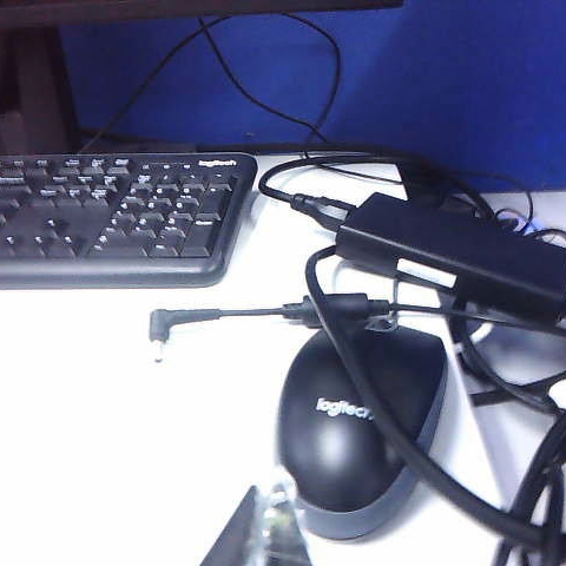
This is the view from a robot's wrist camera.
[INFO] the power adapter located at (454, 254) lateral side relative to the gripper: Right
[INFO] remaining fingertip advance to the black mouse located at (360, 413): 0.07 metres
[INFO] sensor-to-power adapter located at (454, 254) distance: 0.30 metres
[INFO] L/R of the black mouse located at (360, 413) w.r.t. gripper: Right
